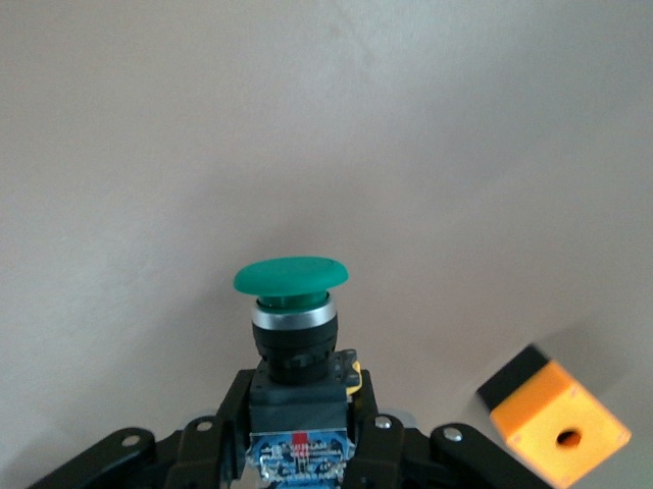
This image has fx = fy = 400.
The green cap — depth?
The camera is 5.2 inches from the green cap.
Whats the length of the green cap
I'd put the green cap at 1.4 inches.
